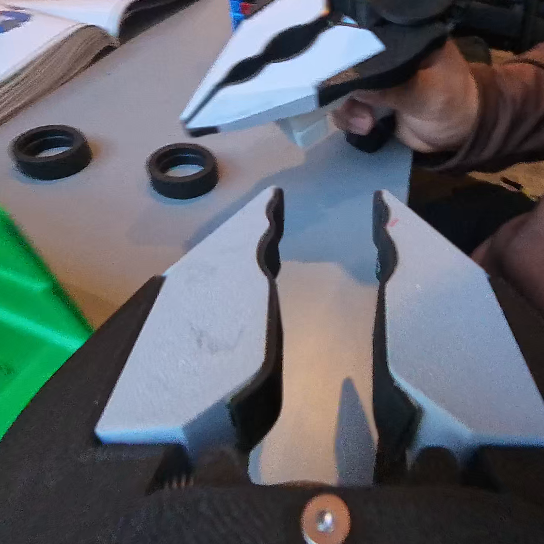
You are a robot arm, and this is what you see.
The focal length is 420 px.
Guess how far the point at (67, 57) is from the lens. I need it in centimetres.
The depth is 35.2 cm.
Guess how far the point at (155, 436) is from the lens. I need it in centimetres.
The depth is 6.9 cm.
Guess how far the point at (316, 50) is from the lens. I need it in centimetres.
The depth is 19.2 cm.
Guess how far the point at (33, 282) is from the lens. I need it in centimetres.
The depth is 13.3 cm.
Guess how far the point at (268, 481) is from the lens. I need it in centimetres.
The depth is 17.1 cm.
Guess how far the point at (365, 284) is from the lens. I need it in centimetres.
The depth is 22.5 cm.
